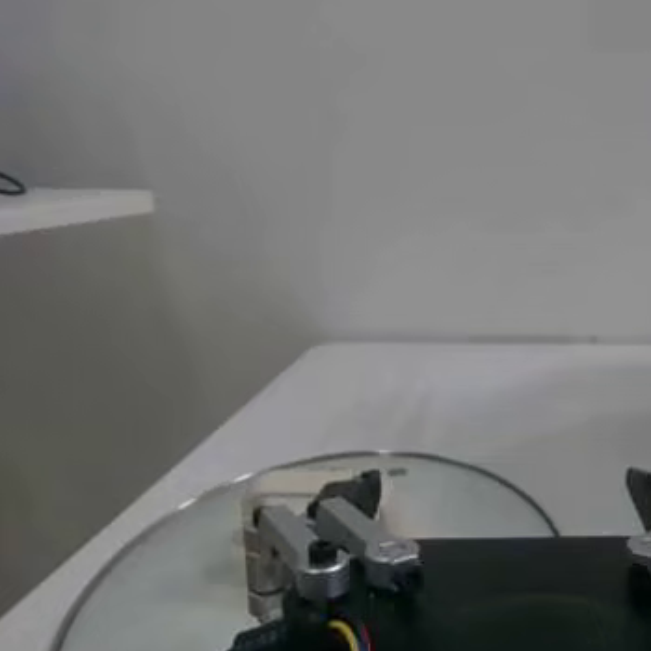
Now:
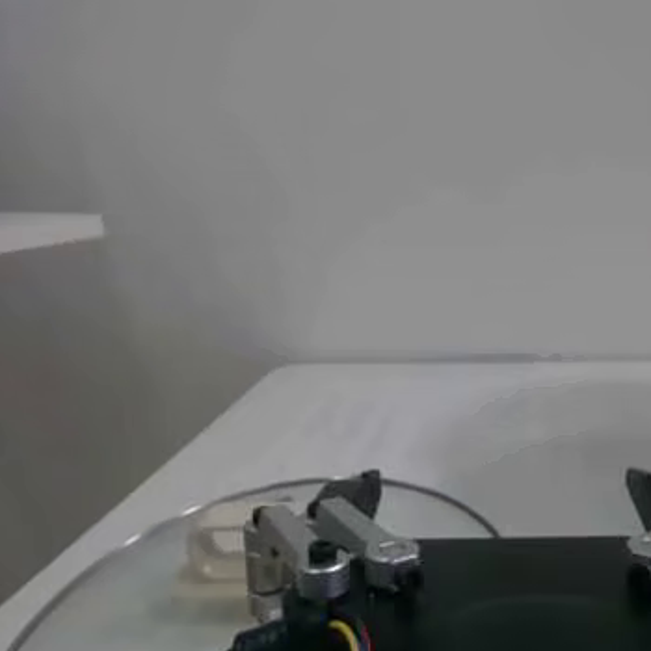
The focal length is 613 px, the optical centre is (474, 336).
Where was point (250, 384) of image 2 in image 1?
[288, 360]
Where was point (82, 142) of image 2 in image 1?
[128, 121]
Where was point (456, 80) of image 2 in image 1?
[497, 57]
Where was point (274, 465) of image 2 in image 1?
[316, 439]
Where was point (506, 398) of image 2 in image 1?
[544, 378]
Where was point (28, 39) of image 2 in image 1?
[77, 20]
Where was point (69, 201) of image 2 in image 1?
[116, 180]
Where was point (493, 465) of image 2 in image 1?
[532, 443]
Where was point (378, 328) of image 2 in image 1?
[415, 307]
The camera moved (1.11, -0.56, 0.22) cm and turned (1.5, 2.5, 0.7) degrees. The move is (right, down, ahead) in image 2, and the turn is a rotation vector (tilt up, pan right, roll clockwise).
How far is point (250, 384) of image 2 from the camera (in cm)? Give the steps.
In image 1: (288, 360)
Lens distortion: small
Corrected for the turn = (288, 360) rotated by (-1.5, -2.5, -0.7) degrees = (259, 379)
Shift in x = 259 - 250 = 9 px, too small to triangulate
Estimated depth ≈ 77.6 cm
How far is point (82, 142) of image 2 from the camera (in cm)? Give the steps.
In image 1: (128, 121)
Lens distortion: small
Corrected for the turn = (128, 121) rotated by (-1.5, -2.5, -0.7) degrees = (93, 138)
Shift in x = 93 - 82 = 11 px
Pixels from centre = 93 - 474 = -381 px
Depth = (focal length * move right - pixels from centre * move ahead) / shift = (613 * 1.11 - (-381) * 0.22) / 11 = (680.43 - (-83.82)) / 11 = 764.25 / 11 = 69.5 cm
